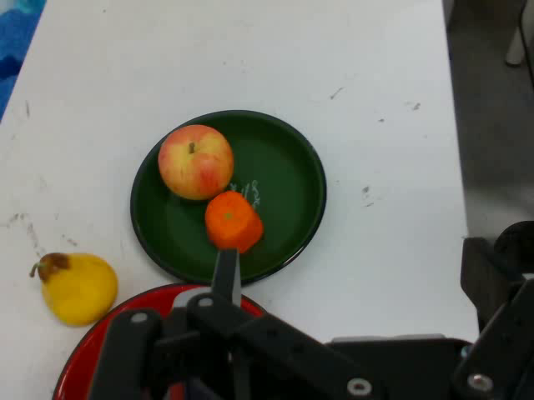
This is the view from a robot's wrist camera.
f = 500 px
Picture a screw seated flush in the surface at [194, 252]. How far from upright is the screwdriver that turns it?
13 degrees

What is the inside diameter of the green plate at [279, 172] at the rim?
20.9 cm

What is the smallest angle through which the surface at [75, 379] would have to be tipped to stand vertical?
40 degrees

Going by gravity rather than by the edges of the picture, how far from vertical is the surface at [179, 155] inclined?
88 degrees

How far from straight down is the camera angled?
28 degrees

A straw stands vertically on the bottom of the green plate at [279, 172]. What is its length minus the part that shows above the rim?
3.0 cm

